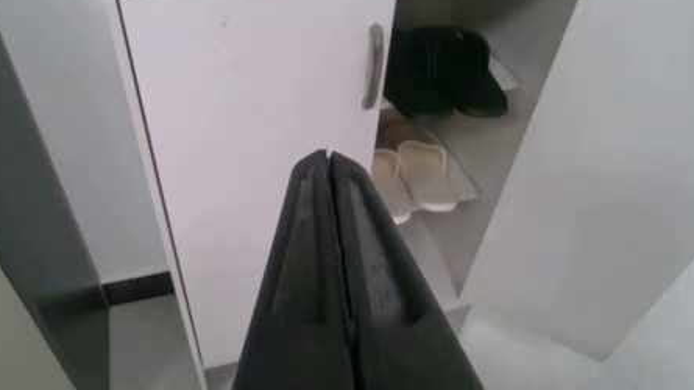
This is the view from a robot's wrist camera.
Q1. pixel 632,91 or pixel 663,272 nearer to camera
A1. pixel 632,91

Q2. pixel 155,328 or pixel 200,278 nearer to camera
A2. pixel 200,278

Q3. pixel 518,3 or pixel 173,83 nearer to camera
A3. pixel 173,83

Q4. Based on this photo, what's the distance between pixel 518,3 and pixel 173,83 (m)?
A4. 0.47

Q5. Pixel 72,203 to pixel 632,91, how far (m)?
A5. 0.85

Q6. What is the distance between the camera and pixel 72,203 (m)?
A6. 0.84

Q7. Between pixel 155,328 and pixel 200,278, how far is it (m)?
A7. 0.42

